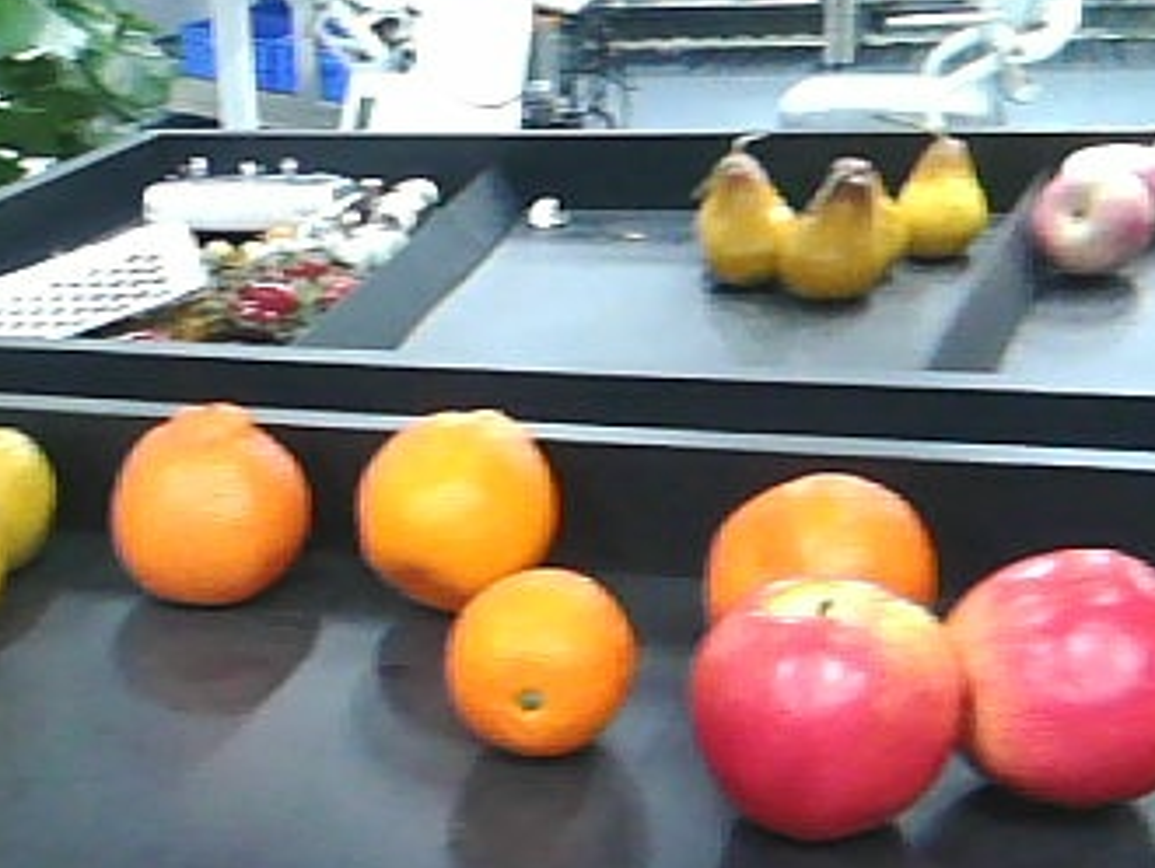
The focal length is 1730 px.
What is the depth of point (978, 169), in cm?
150.9
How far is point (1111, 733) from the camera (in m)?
0.60
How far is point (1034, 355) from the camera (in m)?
1.18
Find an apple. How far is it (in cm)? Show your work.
Pixel: (824, 684)
Edges: (691, 708), (960, 708)
Size in the image = 960 - 691 = 269 px
True size: about 9.4 cm
Depth = focal length * true size / size in the image = 1730 * 9.4 / 269 = 60.5 cm
